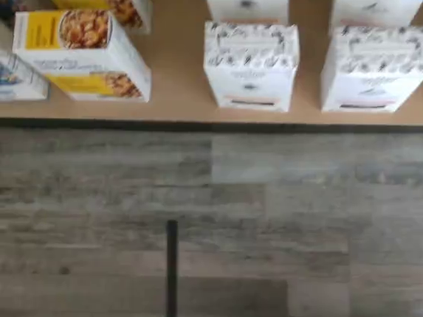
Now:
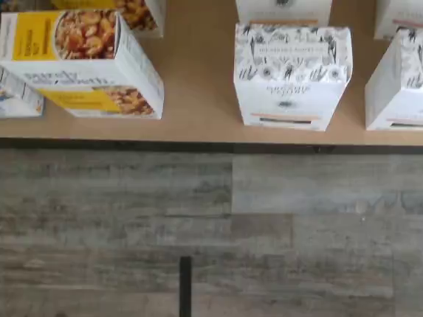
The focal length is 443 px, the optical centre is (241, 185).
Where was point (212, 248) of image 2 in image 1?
[194, 213]
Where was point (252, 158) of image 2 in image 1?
[228, 136]
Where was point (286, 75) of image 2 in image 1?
[246, 62]
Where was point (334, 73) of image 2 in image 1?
[284, 61]
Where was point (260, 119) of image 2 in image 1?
[232, 101]
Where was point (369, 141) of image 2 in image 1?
[325, 120]
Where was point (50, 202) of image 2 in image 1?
[55, 174]
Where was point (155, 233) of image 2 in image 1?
[145, 200]
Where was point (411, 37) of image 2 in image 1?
[344, 33]
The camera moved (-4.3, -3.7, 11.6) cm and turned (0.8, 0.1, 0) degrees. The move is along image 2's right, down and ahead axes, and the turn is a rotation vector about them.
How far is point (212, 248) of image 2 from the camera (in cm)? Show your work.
Match in image 1: (194, 213)
Lens distortion: small
With the camera's turn undone = (194, 213) rotated by (-0.8, -0.1, 0) degrees = (193, 219)
Disparity in y = 219 - 248 = -29 px
Pixels from centre = 219 - 185 = 34 px
Depth = (focal length * move down - pixels from centre * move ahead) / disparity = (443 * (-3.7) - 34 * 11.6) / (-29) = (-1639.1 - 394.4) / (-29) = -2033.5 / (-29) = 70.1 cm
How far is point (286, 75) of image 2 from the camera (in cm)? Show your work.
Match in image 1: (246, 62)
Lens distortion: small
With the camera's turn undone = (246, 62) rotated by (-0.8, -0.1, 0) degrees = (245, 69)
Disparity in x = 245 - 286 = -41 px
Pixels from centre = 245 - 241 = 4 px
Depth = (focal length * move right - pixels from centre * move ahead) / disparity = (443 * (-4.3) - 4 * 11.6) / (-41) = (-1904.9 - 46.4) / (-41) = -1951.3 / (-41) = 47.6 cm
